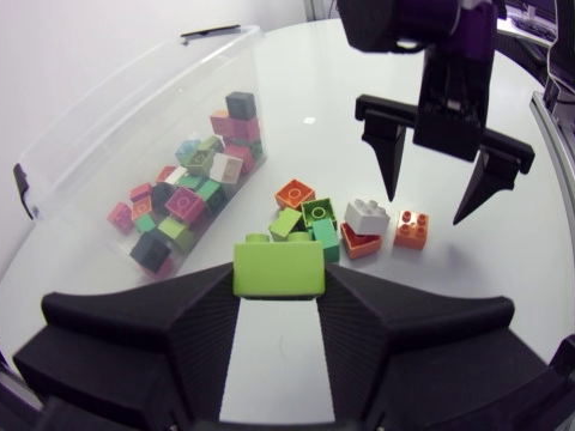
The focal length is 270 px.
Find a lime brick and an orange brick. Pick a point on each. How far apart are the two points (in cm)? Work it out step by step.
Lime brick: at (277, 267), depth ≈ 9.9 cm
Orange brick: at (412, 222), depth ≈ 24.4 cm
Offset across the image ≈ 13.3 cm
Depth offset = 24.4 - 9.9 = 14.5 cm
Distance = √(offset across the image² + depth offset²) = √(13.3² + 14.5²) = 19.7 cm
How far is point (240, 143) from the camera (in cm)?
31.2
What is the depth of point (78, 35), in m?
0.399
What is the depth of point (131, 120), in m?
0.166
